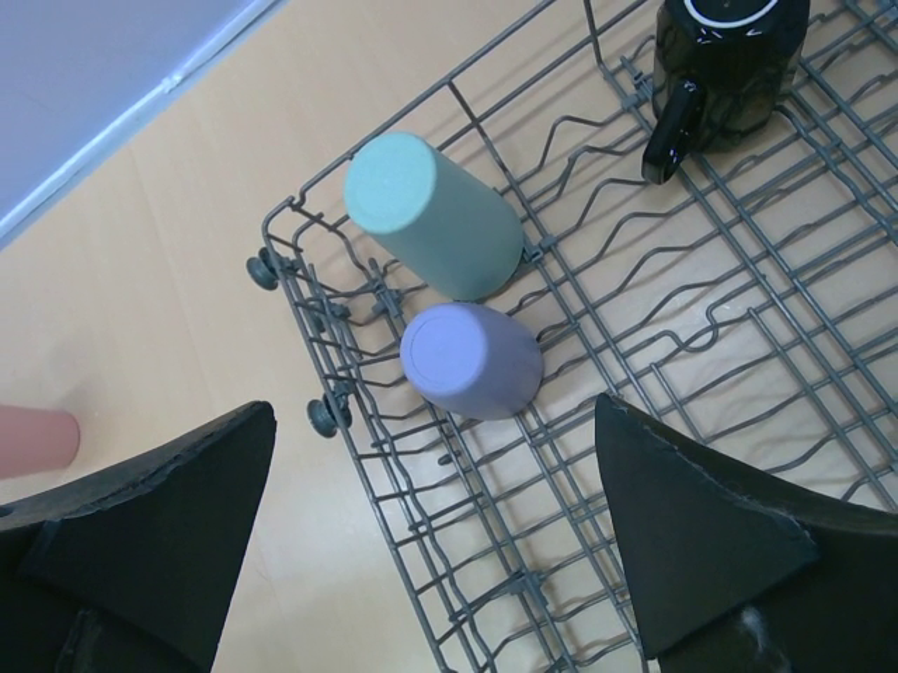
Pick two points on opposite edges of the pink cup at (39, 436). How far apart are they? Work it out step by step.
Real size: about 6.1 cm
Edges: (39, 410), (39, 471)
Size in the image = 471 - 410 = 61 px
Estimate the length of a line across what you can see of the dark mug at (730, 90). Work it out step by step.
Real size: about 7.0 cm
Edges: (654, 83), (779, 96)
Size in the image = sqrt((779 - 654)^2 + (96 - 83)^2) = 126 px
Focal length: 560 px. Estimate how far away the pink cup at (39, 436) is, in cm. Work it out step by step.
Distance = focal length * real size / size in the image = 560 * 6.1 / 61 = 56.0 cm
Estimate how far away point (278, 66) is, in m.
0.541
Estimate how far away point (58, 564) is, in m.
0.072
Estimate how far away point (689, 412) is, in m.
0.361
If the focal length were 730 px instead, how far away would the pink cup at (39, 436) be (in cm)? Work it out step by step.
Distance = focal length * real size / size in the image = 730 * 6.1 / 61 = 73.0 cm
